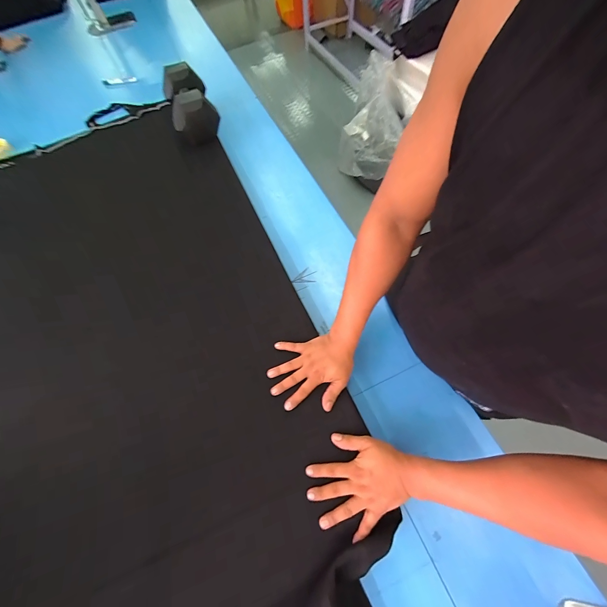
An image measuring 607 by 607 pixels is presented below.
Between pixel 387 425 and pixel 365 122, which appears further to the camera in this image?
pixel 365 122

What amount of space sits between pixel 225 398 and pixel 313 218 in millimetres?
508

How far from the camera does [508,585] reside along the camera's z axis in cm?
41.2

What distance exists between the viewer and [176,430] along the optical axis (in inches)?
18.70

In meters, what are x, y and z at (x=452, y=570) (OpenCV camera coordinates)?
(0.237, 0.425, 0.423)

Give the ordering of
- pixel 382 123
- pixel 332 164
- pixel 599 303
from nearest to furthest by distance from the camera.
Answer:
pixel 599 303 < pixel 382 123 < pixel 332 164

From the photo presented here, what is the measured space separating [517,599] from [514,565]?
4.3cm

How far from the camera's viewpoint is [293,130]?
208.7 cm

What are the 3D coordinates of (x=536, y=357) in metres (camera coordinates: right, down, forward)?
(0.189, 0.044, 0.216)

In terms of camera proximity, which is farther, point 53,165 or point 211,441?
point 53,165

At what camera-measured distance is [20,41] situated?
135.6cm

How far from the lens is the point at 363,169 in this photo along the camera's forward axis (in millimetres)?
1589

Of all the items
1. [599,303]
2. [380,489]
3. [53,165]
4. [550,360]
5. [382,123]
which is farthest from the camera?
[382,123]

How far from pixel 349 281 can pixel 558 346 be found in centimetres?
31.3

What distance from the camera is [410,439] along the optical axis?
50.5cm

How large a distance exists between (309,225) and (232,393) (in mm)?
470

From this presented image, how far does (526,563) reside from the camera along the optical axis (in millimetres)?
417

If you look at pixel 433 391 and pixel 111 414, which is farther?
pixel 433 391

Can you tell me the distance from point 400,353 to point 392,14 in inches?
92.01

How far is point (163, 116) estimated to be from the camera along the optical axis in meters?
1.010

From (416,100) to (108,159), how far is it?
146.8cm

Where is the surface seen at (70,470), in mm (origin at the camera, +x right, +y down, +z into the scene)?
(-360, 257, 409)

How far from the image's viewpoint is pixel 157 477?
0.445m
